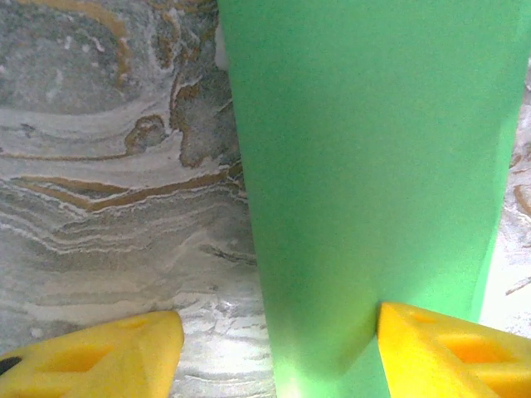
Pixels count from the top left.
Measured along the approach axis, the fingertips are short of the green paper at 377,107 by one centimetre.
Lining the jaws up with the green paper requires a translation of two centimetres to the right and six centimetres up.
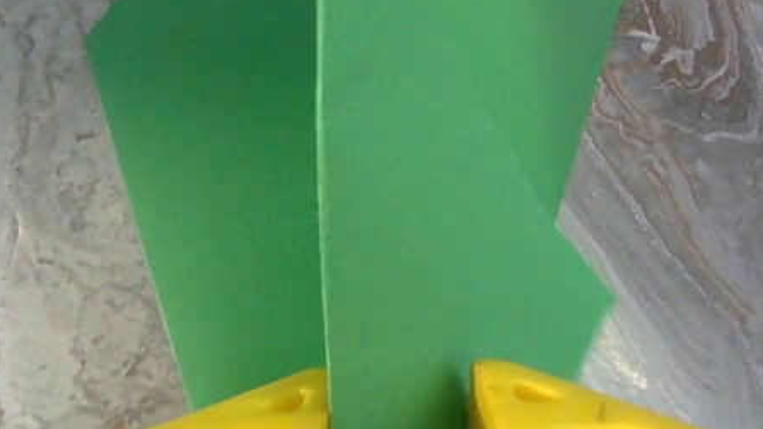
Lining the jaws up with the green paper at 345,70 requires a translation of one centimetre to the left and five centimetres up.
